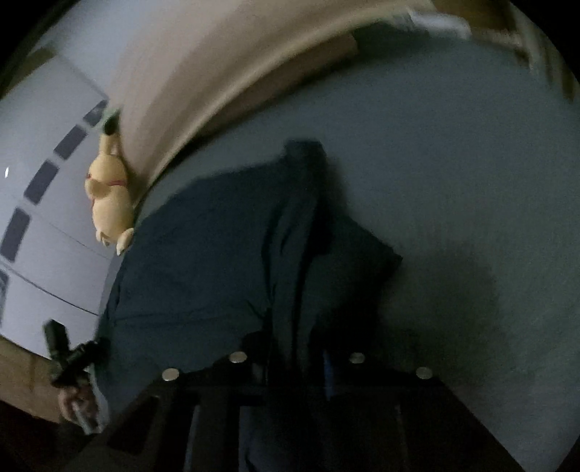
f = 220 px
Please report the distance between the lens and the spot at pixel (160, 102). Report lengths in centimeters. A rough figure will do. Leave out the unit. 38
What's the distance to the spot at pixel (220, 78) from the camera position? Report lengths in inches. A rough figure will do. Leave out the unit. 13
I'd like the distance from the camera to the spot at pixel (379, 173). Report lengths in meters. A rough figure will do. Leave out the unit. 0.20
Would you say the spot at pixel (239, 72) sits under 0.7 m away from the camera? yes
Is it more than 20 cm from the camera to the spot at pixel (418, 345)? no
